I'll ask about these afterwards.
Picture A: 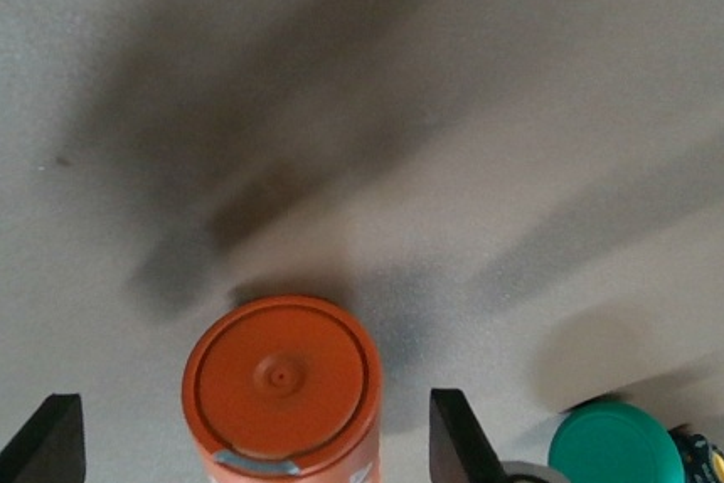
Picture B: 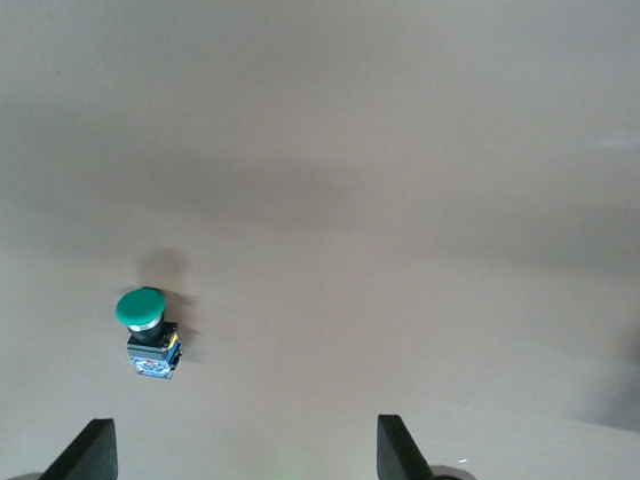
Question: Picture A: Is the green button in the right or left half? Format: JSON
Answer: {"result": "right"}

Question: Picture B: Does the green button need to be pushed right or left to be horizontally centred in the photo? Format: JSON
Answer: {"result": "right"}

